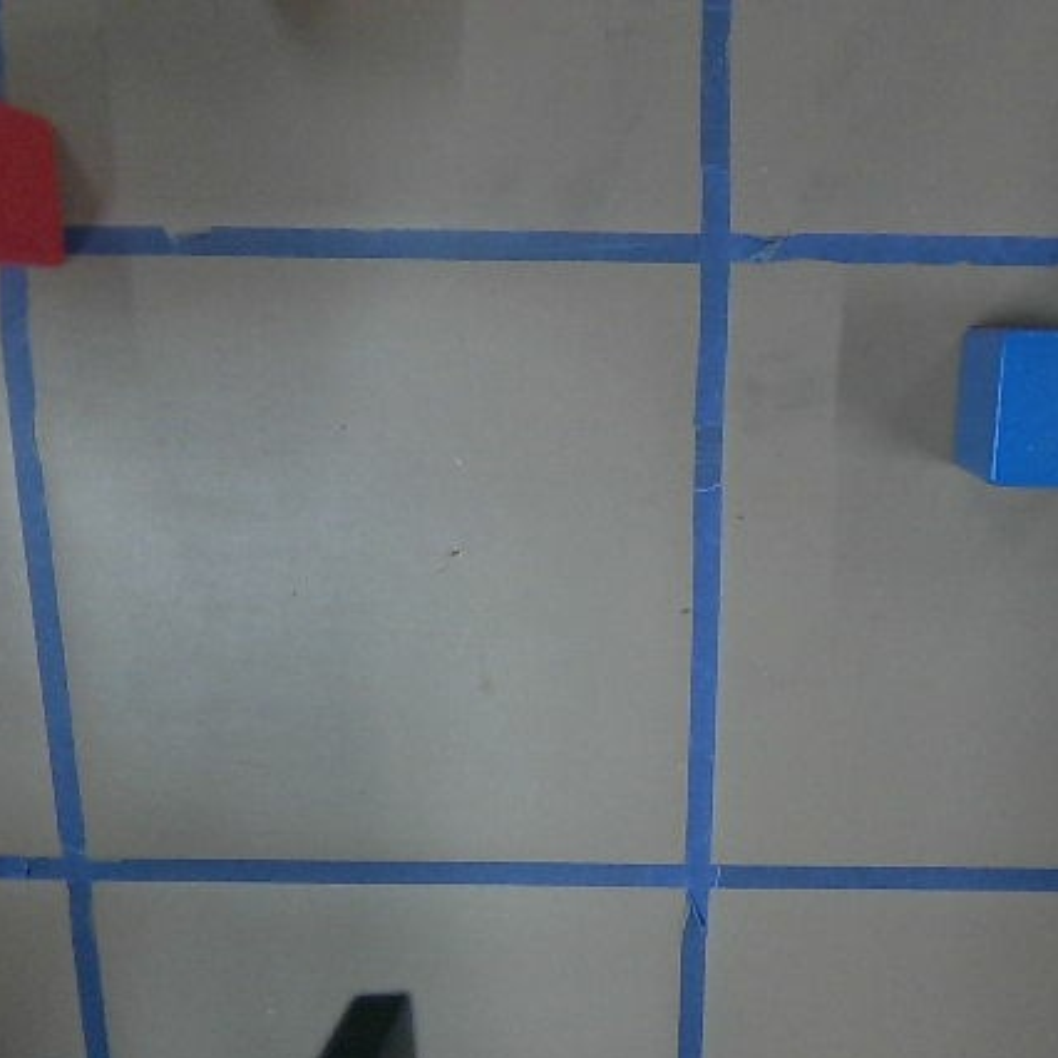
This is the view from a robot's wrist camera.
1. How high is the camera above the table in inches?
16.6 inches.
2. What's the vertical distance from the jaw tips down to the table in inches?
11.0 inches.
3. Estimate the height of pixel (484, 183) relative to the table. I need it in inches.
0.0 inches.
